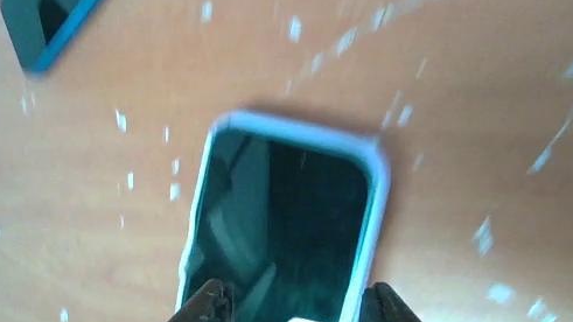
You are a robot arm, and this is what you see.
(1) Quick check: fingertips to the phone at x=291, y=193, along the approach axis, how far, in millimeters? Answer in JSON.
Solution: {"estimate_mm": 69}
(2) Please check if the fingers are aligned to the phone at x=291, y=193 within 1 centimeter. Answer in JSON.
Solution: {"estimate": false}
